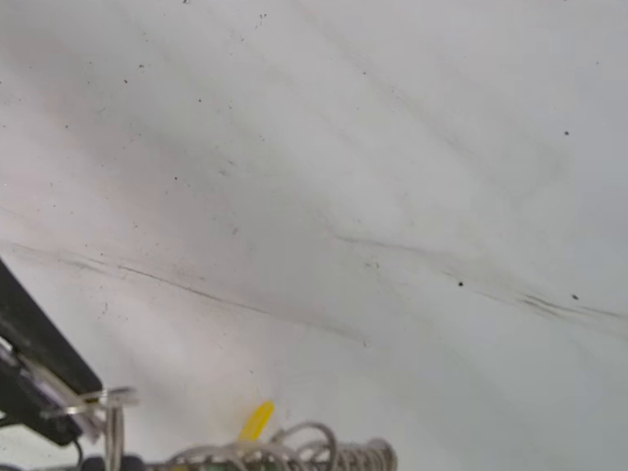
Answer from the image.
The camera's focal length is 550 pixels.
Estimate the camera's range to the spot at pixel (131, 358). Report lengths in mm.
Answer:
287 millimetres
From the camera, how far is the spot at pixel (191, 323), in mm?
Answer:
301 millimetres
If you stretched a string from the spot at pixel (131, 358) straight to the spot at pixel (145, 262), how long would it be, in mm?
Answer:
49 millimetres
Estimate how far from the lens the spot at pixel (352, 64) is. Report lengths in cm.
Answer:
36.6 centimetres
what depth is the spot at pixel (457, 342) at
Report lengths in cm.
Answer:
35.1 centimetres
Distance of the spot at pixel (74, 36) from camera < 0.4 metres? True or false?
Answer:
True
